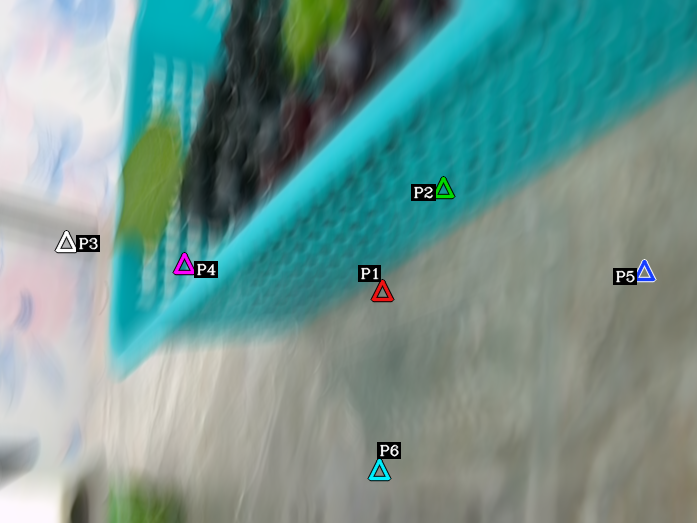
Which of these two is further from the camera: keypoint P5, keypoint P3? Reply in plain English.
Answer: I'd go with keypoint P3.
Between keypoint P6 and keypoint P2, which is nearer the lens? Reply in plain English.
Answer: It looks like keypoint P2 is nearer.
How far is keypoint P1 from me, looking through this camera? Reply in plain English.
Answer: I'd estimate 15 inches.
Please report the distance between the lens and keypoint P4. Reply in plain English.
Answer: Roughly 15 inches from the viewpoint.
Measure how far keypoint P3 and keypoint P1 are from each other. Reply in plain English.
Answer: Roughly 27 inches in a straight line.
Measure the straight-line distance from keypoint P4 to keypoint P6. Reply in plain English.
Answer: Estimated: 7 inches.
